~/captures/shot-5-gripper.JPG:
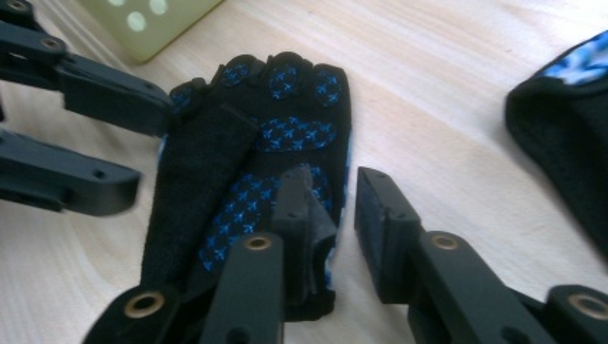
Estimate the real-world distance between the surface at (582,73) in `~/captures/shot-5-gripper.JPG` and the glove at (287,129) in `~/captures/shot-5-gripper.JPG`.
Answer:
4.1 in
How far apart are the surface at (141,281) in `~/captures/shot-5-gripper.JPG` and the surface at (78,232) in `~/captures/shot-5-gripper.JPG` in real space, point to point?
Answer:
2.9 in
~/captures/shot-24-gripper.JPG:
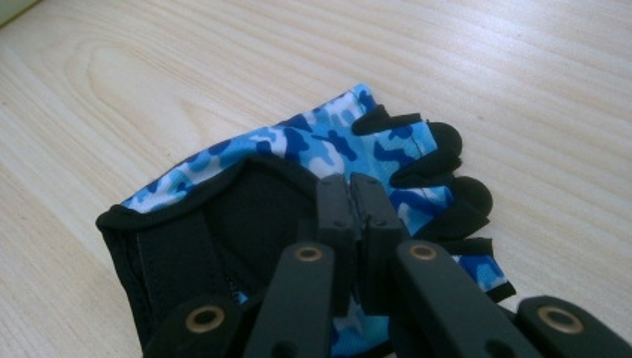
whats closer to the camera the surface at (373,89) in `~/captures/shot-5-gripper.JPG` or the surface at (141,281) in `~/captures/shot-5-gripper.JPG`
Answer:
the surface at (141,281) in `~/captures/shot-5-gripper.JPG`
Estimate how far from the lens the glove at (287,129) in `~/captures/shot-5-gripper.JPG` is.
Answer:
5.2 in
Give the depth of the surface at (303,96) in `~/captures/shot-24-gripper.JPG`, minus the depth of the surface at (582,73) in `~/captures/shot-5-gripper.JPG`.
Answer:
1.6 in
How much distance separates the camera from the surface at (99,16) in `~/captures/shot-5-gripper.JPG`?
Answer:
6.1 in
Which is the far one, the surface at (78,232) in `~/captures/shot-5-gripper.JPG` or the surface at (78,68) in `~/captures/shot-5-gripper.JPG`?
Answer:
the surface at (78,232) in `~/captures/shot-5-gripper.JPG`
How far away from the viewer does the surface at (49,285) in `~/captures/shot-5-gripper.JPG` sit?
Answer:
5.2 in
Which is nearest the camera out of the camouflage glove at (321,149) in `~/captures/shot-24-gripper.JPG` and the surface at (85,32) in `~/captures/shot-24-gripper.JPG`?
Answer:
the camouflage glove at (321,149) in `~/captures/shot-24-gripper.JPG`
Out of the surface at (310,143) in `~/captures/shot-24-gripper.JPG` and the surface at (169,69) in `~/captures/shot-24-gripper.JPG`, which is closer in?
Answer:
the surface at (310,143) in `~/captures/shot-24-gripper.JPG`
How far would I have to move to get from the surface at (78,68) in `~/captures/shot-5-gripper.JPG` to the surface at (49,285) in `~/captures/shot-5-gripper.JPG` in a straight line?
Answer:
3.6 in
